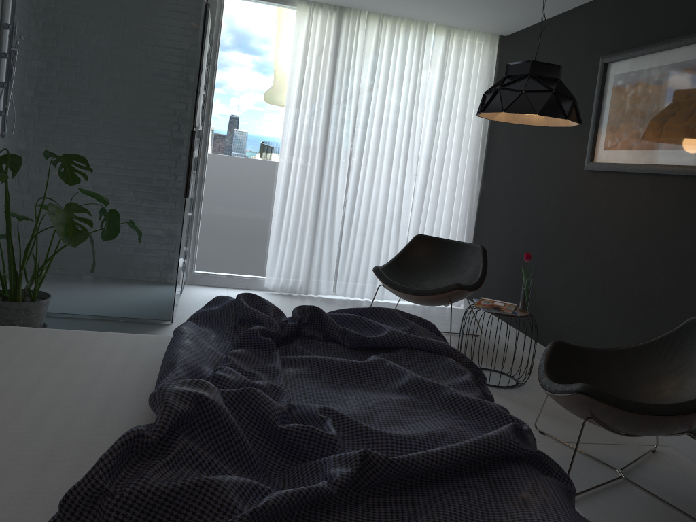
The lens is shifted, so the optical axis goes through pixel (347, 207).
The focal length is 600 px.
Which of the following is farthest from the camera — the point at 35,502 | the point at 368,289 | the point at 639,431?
the point at 368,289

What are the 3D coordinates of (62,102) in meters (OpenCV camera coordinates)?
(-1.75, -0.64, 3.68)

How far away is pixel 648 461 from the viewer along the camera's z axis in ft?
9.03

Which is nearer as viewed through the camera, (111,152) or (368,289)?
(111,152)

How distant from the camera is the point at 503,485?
4.30 feet

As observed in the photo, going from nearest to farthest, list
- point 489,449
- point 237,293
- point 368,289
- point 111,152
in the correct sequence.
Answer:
point 489,449
point 111,152
point 237,293
point 368,289

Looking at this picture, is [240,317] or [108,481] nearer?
[108,481]

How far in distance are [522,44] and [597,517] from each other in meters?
3.76

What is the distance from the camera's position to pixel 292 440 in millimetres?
1347

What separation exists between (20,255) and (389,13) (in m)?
3.36

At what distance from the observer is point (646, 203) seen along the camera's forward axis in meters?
3.32

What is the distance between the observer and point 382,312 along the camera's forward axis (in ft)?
7.47

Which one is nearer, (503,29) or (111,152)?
(111,152)

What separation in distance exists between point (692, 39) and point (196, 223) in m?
3.78

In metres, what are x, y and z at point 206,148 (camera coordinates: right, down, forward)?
(-1.18, -0.49, 5.04)

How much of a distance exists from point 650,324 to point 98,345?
8.87 ft

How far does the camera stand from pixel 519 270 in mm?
4611

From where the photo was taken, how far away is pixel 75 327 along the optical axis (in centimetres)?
361

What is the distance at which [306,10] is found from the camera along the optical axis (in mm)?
5036

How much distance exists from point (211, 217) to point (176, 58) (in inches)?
67.3

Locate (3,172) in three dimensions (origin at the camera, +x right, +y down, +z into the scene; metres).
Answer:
(-1.84, -0.19, 3.20)

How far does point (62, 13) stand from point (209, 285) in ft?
8.02

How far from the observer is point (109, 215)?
138 inches
